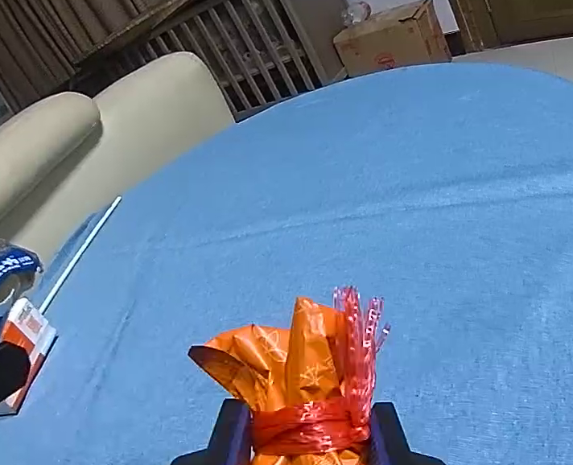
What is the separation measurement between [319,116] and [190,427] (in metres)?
0.527

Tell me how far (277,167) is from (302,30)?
1652 mm

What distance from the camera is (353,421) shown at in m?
0.111

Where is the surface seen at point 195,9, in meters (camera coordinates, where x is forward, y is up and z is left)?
(2.125, 1.054, 0.425)

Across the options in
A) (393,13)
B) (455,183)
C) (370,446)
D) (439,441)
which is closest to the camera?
(370,446)

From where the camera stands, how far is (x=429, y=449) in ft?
0.804

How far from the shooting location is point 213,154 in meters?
0.816

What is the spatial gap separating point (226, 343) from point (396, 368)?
200 millimetres

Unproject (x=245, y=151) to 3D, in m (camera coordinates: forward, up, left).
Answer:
(0.756, 0.125, 0.064)

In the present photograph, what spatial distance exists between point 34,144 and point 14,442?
0.515 m

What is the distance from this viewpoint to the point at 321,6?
7.359 feet

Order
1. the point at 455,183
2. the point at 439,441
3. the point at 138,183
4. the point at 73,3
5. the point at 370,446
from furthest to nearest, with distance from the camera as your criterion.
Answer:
the point at 73,3 → the point at 138,183 → the point at 455,183 → the point at 439,441 → the point at 370,446

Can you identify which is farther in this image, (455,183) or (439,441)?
(455,183)

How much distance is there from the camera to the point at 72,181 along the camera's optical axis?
835 millimetres

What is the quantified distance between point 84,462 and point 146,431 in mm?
67

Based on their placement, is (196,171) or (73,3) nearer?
(196,171)

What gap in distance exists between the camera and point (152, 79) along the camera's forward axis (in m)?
1.024

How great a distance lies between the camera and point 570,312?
27.1 cm

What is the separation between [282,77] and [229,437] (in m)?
2.296

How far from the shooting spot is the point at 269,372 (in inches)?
4.93

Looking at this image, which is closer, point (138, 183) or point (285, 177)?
point (285, 177)

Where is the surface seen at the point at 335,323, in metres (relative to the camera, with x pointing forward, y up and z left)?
(0.133, -0.025, -0.014)

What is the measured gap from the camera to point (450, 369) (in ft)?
0.929
